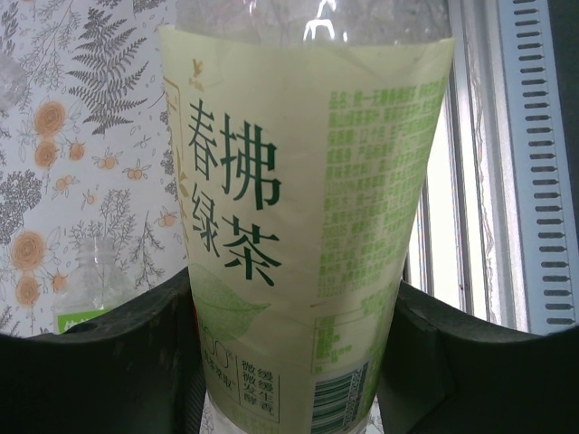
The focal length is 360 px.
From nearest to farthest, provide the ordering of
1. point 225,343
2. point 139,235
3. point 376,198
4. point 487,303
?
point 376,198 → point 225,343 → point 487,303 → point 139,235

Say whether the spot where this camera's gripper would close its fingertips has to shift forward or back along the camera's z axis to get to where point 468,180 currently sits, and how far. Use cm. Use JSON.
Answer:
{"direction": "forward", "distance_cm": 15.0}

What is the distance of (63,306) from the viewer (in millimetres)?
353

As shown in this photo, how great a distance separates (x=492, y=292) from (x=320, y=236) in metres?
0.280

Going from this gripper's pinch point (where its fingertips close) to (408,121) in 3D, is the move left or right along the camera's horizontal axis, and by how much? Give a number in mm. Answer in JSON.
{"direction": "right", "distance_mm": 17}

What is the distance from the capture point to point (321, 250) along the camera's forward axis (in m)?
0.062

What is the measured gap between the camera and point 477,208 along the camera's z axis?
0.968 ft

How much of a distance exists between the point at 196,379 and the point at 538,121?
343 millimetres

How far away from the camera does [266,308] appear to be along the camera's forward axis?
0.070 m

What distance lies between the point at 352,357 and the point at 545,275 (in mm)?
275

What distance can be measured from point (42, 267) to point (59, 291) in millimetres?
34

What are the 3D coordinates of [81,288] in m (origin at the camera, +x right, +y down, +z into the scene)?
(-0.205, 0.071, 0.352)

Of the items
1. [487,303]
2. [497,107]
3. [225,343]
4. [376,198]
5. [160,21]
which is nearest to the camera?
[376,198]

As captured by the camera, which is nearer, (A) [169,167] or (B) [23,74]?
(A) [169,167]

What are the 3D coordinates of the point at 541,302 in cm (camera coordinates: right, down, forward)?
(20.1, 6.7, 27.5)

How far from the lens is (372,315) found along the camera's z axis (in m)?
0.072

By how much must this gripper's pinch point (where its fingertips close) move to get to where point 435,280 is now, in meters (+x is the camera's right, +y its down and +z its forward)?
(0.123, 0.034, 0.144)

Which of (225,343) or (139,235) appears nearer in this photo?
(225,343)

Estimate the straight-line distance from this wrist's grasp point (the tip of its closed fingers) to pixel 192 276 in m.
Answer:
0.068

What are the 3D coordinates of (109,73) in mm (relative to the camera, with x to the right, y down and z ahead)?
(-195, -158, 386)

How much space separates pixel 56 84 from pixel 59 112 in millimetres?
35

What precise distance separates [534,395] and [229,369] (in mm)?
68

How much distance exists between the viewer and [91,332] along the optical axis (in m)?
0.069

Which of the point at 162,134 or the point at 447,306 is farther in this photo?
the point at 162,134

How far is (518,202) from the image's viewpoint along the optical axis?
0.949ft

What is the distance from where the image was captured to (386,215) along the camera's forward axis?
6.2 centimetres

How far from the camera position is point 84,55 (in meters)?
0.396
